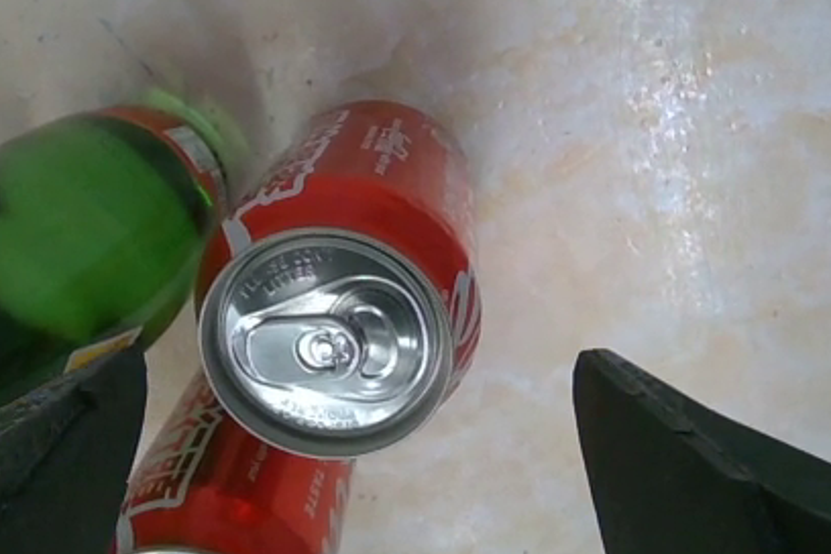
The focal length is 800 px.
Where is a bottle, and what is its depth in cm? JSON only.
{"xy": [51, 257], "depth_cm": 18.0}
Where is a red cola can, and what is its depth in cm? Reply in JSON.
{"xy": [337, 298], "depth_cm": 16.4}
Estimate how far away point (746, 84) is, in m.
0.25
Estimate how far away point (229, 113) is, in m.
0.27
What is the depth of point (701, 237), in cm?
26.9
